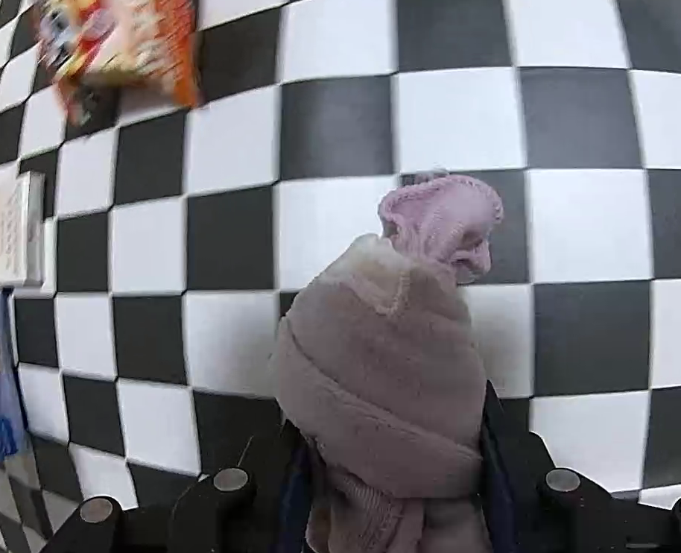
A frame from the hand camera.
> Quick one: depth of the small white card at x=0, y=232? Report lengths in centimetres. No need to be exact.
roughly 22 cm
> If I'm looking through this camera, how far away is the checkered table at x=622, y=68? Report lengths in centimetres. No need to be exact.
roughly 13 cm
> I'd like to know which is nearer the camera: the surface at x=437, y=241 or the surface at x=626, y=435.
the surface at x=437, y=241
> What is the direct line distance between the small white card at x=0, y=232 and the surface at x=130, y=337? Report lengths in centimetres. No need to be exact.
roughly 13 cm
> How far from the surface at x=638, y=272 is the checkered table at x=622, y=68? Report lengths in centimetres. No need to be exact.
roughly 7 cm
